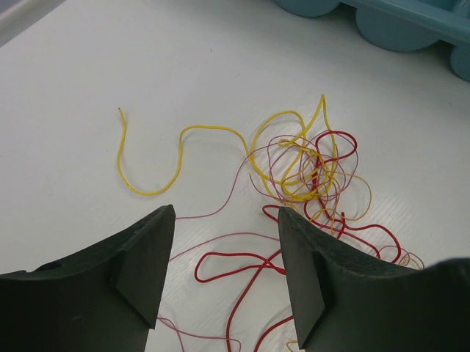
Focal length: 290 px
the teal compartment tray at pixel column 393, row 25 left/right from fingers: 0.184 metres right.
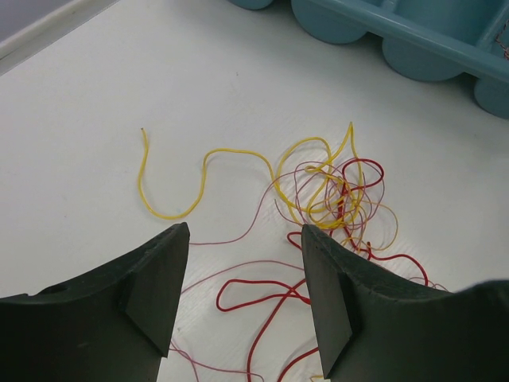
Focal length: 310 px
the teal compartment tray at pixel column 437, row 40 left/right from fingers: 0.190 metres right.
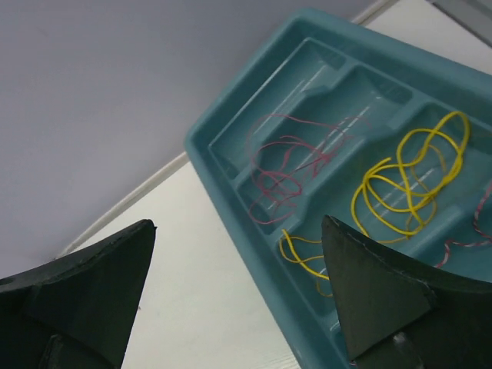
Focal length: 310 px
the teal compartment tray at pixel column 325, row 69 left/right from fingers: 0.137 metres right.
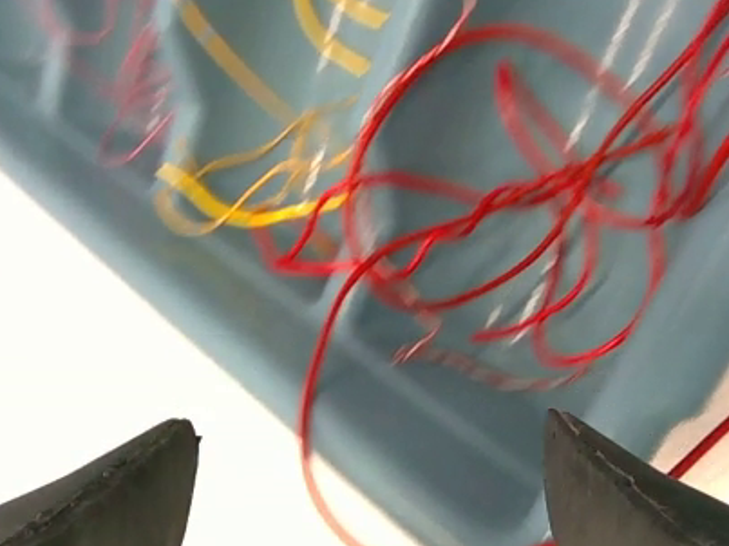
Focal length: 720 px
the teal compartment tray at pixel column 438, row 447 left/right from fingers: 0.021 metres right.
